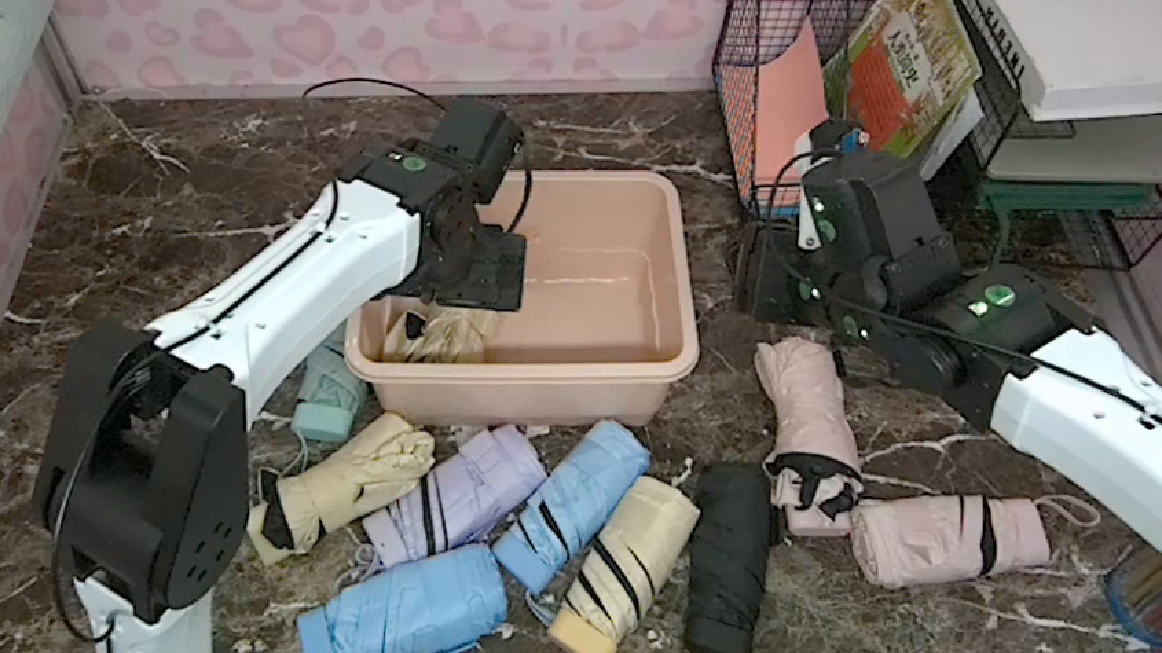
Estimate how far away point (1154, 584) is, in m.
0.793
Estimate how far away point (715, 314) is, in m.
1.035
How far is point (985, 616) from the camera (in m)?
0.846
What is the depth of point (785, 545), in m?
0.883
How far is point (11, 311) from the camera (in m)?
1.042
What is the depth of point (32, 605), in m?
0.861
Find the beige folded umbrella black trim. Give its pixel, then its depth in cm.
(392, 452), 87.1 cm
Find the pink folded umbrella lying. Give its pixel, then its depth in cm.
(902, 542), 84.1 cm
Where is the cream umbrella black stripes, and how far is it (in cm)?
(651, 531), 85.5 cm
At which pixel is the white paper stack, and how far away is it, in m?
(1089, 24), 0.955 m
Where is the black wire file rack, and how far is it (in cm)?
(1052, 77), 89.5 cm
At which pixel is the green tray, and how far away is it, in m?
(1004, 198), 0.997 m
